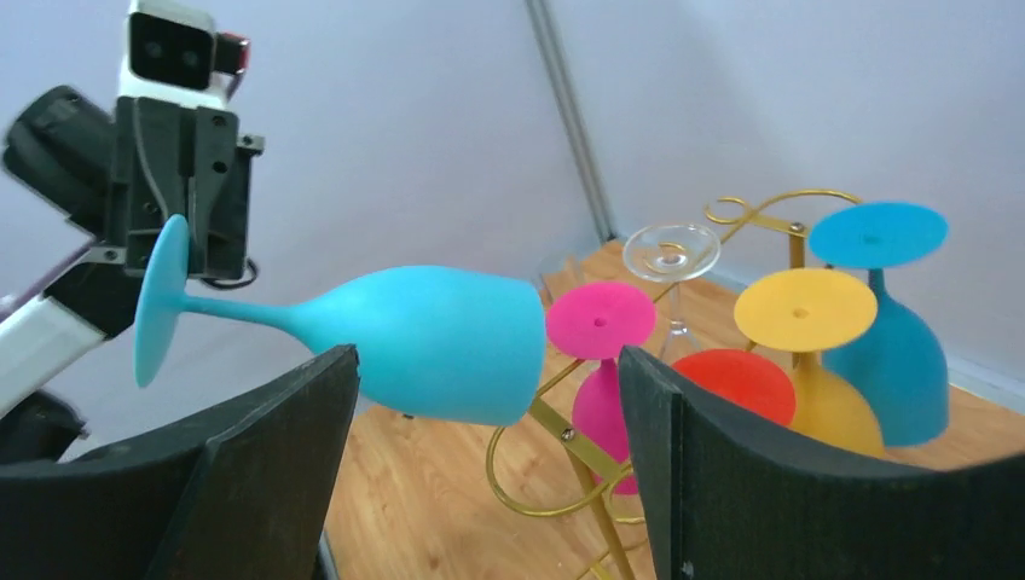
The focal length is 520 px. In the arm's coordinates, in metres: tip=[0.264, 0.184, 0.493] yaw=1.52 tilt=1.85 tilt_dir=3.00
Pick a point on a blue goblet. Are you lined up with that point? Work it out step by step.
Blue goblet: at (873, 236)
Where the gripper would land if it went straight down: below the picture
Error right in the picture ≈ 0.214 m
Error up in the picture ≈ 0.186 m
Picture right, in the arm's axes = (cos(yaw), sin(yaw)) = (cos(1.52), sin(1.52)) = (0.051, 0.999)
Picture up, in the arm's axes = (-sin(yaw), cos(yaw)) = (-0.999, 0.051)
Move = error right × picture right + error up × picture up = 0.214 × (0.051, 0.999) + 0.186 × (-0.999, 0.051) = (-0.175, 0.223) m
Goal = tip + move = (0.264, 0.184) + (-0.175, 0.223) = (0.089, 0.407) m
Length of the move = √((-0.175)² + 0.223²) = 0.283 m
Lined up (within 0.02 m)? 0.283 ≥ 0.02, so no
